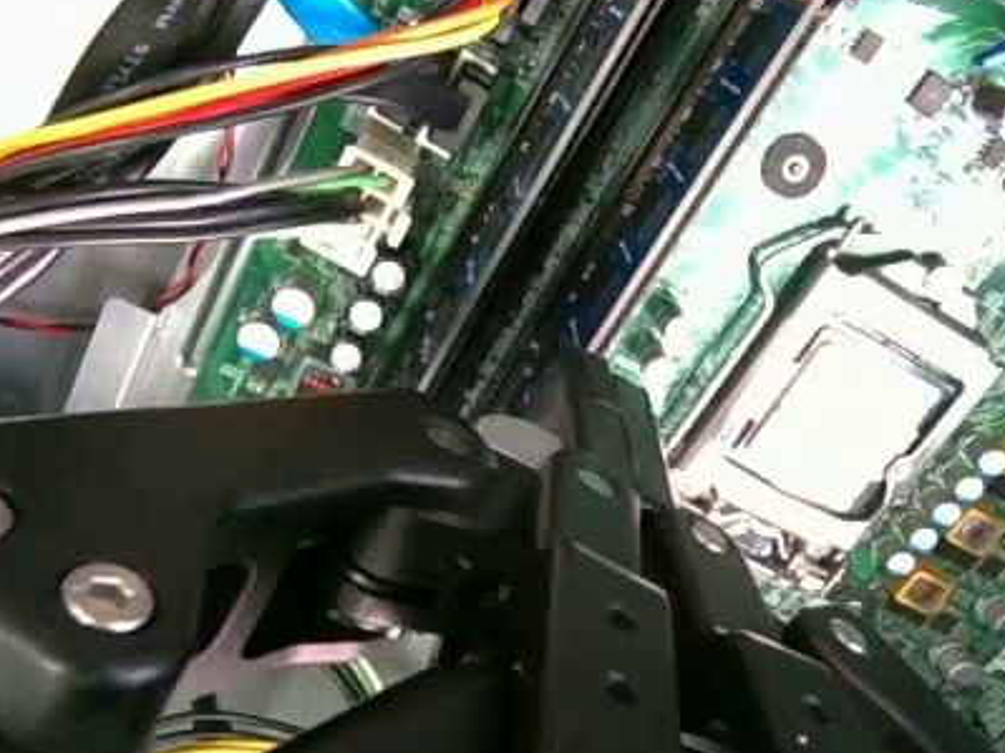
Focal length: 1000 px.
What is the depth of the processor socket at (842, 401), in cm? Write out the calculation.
Actual size: about 5.4 cm
Edges: (759, 516), (917, 301)
Apparent size = sqrt((917 - 759)^2 + (516 - 301)^2) = 267 px
Distance from the camera = focal length * actual size / apparent size = 1000 * 5.4 / 267 = 20.2 cm
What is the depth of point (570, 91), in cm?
15.9
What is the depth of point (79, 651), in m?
0.07
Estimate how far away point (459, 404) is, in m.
0.20
